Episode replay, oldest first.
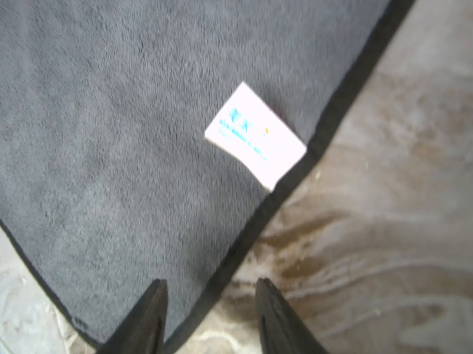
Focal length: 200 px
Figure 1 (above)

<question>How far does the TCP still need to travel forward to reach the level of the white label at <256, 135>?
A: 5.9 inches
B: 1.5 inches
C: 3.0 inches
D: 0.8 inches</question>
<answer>B</answer>
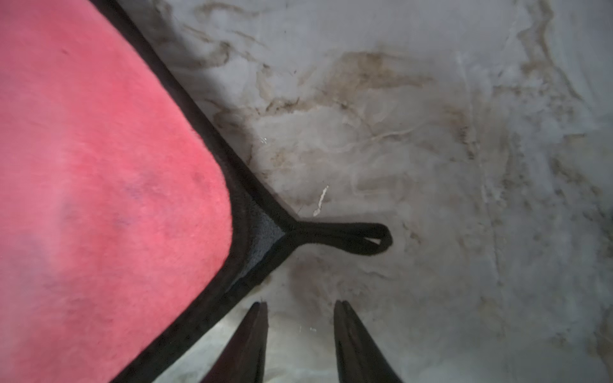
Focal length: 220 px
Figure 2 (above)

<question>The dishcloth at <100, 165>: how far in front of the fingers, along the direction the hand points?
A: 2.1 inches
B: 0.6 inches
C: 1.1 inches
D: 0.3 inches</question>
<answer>C</answer>
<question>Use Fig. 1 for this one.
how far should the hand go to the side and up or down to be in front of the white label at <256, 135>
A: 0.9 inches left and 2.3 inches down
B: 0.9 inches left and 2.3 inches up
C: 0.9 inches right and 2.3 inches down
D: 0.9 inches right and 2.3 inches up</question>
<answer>D</answer>
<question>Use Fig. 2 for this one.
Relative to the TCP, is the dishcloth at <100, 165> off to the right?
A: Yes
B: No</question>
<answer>B</answer>
